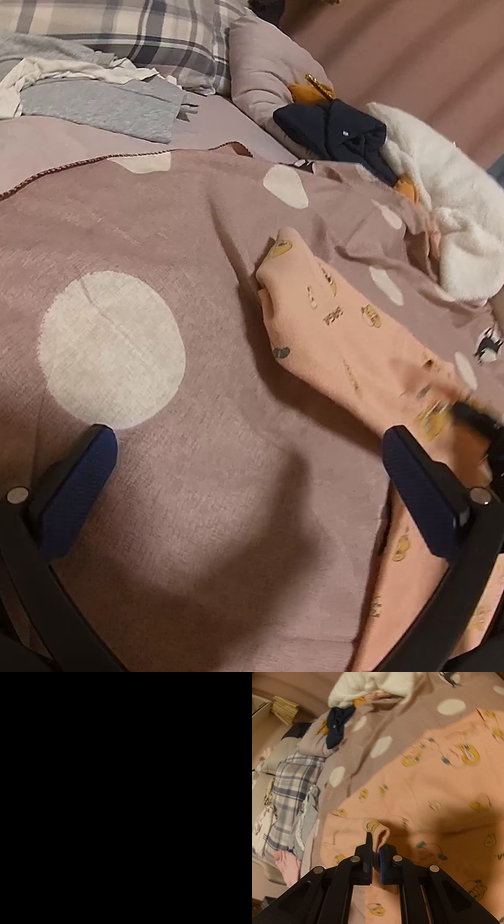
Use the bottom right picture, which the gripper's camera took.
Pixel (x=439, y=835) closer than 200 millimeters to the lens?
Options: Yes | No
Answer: Yes
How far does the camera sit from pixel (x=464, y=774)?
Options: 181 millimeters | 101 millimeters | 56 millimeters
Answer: 101 millimeters
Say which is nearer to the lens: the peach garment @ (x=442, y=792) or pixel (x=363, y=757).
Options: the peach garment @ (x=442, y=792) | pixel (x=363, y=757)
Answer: the peach garment @ (x=442, y=792)
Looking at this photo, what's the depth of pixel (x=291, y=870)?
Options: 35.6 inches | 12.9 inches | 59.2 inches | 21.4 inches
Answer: 12.9 inches
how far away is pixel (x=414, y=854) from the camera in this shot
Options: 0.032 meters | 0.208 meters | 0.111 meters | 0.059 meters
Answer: 0.111 meters
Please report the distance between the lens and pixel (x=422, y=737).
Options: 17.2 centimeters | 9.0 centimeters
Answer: 17.2 centimeters
